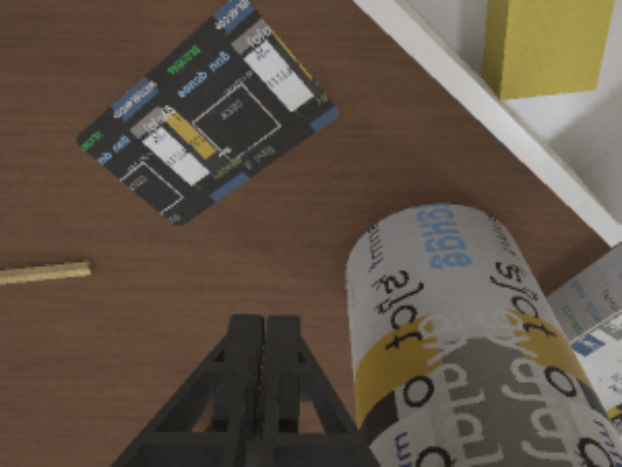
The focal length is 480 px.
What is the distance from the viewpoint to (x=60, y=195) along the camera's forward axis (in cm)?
19.4

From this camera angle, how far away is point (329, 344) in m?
0.253

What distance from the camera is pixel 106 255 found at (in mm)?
215

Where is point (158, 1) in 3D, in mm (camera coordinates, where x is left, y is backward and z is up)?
(49, -145, 74)

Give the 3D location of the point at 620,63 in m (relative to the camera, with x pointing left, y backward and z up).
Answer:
(-0.103, -0.155, 0.057)

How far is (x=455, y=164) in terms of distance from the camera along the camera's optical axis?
0.184 meters

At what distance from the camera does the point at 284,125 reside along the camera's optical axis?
17.2 centimetres

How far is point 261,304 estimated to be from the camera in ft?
0.770

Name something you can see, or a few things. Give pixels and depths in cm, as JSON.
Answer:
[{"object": "can", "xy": [486, 403], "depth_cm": 12.6}, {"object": "card", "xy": [209, 114], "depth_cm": 17.0}]

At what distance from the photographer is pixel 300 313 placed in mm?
238

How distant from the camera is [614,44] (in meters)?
0.151
